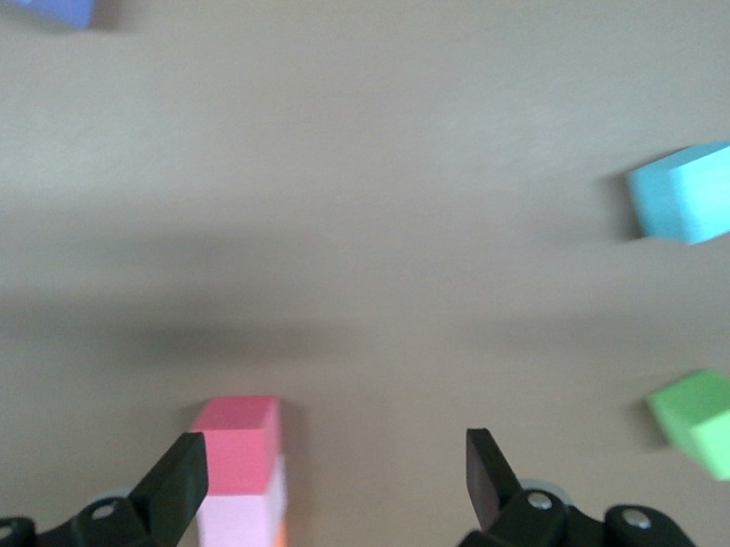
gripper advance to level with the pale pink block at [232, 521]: 18.3 cm
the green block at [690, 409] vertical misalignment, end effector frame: 8.1 cm down
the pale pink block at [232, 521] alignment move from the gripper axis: 10.0 cm to the left; 16.7 cm down
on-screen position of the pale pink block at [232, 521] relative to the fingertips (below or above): Below
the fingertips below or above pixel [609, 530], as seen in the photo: Above
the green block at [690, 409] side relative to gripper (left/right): Right
